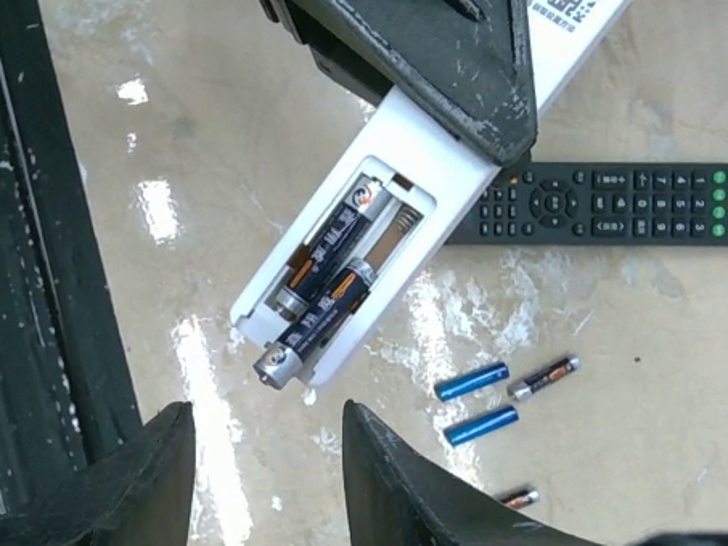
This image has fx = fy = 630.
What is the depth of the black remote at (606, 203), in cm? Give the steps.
True size ~ 4.5 cm
Edge pixels: (606, 245), (607, 163)
Size in the image = sqrt((607 - 606)**2 + (245 - 163)**2) = 82 px
Distance from the camera = focal length * true size / size in the image = 630 * 4.5 / 82 = 34.6 cm
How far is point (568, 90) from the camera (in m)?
0.371
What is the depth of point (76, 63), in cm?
39.8
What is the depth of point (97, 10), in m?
0.395
